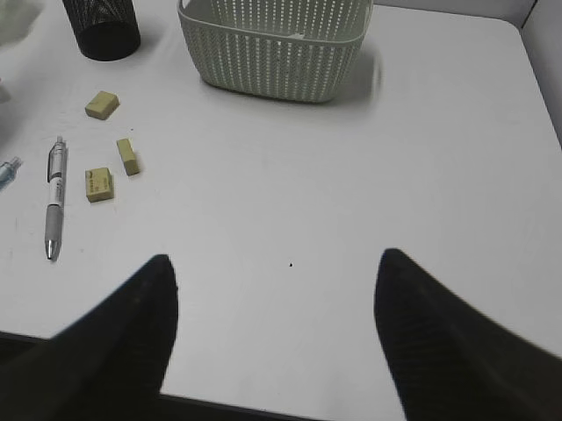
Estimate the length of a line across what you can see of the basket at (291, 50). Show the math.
Actual size ≈ 18.4 cm
Edges: (189, 51), (357, 51)
Apparent size = 357 - 189 = 168 px
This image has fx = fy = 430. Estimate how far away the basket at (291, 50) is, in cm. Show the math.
Distance = focal length × actual size / apparent size = 430 × 18.4 / 168 = 47.1 cm
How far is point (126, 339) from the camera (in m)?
0.084
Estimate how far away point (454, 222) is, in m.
0.412
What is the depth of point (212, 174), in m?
0.434
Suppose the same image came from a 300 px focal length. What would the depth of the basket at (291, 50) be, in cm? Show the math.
Distance = focal length × actual size / apparent size = 300 × 18.4 / 168 = 32.9 cm
